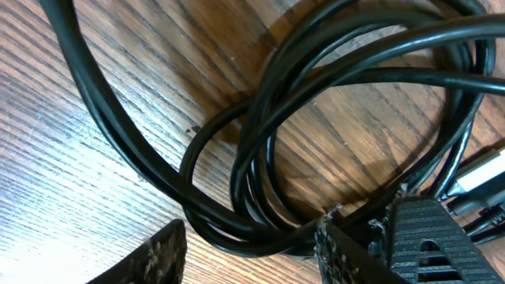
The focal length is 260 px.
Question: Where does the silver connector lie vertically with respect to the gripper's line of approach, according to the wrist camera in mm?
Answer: 12 mm up

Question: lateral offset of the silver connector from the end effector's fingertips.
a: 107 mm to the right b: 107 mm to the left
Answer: a

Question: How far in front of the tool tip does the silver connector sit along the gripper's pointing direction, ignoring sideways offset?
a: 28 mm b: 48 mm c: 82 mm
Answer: a

